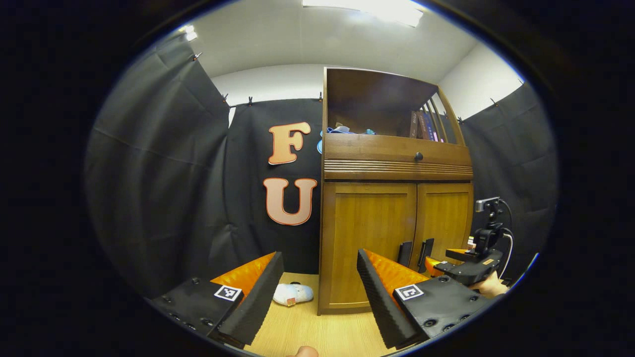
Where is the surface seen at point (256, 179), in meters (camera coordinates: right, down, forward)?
(-0.380, -0.008, 0.948)

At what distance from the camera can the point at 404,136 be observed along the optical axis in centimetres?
72.1

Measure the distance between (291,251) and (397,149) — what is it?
2.870 ft

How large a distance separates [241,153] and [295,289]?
95.3 centimetres

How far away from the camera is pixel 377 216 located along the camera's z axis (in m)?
0.408

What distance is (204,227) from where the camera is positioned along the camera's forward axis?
25.65 inches

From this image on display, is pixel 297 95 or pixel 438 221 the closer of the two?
pixel 438 221

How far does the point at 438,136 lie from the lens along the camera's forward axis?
58.6 cm

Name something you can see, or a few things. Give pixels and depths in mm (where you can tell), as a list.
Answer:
- wooden floor (317,332)
- round knob (418,156): 397 mm
- white plush toy (292,293): 503 mm
- cabinet (394,198): 410 mm

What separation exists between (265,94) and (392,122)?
1.034 m

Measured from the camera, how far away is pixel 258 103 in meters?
1.061

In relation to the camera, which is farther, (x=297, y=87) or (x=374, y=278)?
(x=297, y=87)

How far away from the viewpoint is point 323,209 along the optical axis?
0.415 metres

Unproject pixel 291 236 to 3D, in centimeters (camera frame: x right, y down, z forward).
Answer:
(-15.7, 38.6, 90.9)

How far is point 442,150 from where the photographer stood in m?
0.408

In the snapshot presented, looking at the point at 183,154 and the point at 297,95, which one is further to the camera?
the point at 297,95

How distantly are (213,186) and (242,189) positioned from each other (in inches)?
7.74

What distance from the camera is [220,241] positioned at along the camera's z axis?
28.46 inches
